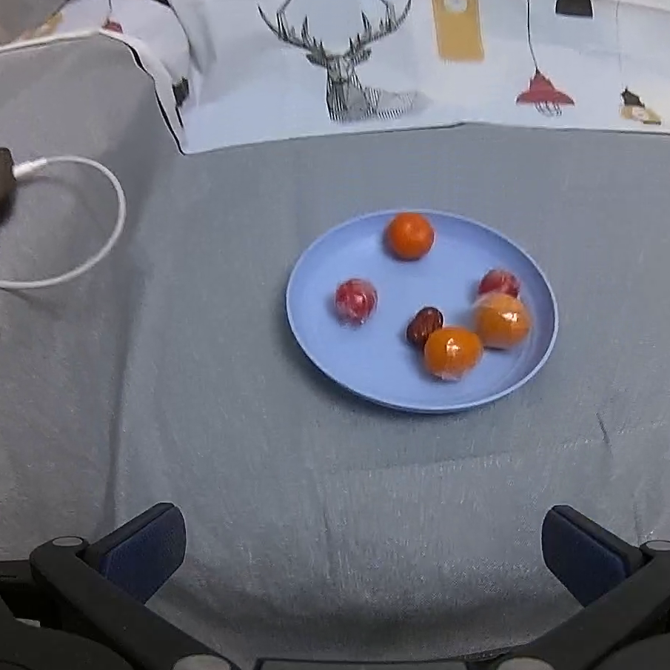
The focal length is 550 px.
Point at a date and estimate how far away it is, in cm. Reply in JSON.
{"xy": [425, 327], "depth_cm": 37.8}
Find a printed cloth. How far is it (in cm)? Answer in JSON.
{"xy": [532, 53], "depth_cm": 60.2}
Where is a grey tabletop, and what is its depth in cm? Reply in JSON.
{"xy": [236, 446], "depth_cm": 34.6}
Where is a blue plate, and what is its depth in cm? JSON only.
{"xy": [310, 283], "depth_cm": 41.0}
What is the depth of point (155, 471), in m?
0.332
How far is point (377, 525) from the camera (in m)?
0.316
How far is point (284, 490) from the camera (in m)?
0.329
